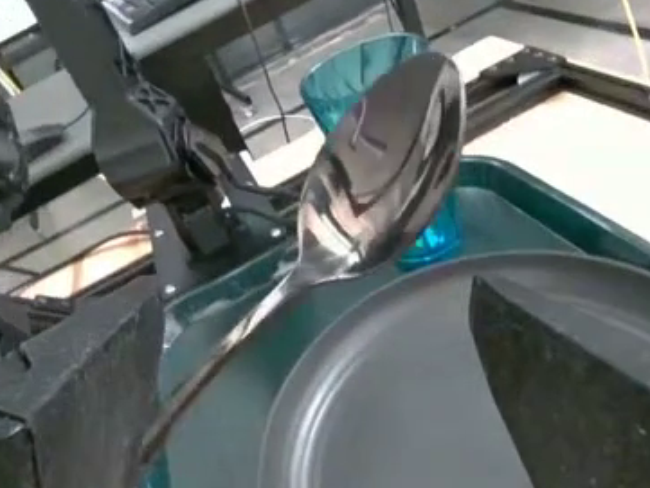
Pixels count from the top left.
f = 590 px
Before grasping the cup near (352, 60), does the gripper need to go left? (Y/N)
N
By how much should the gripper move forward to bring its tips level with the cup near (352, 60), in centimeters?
approx. 33.1 cm
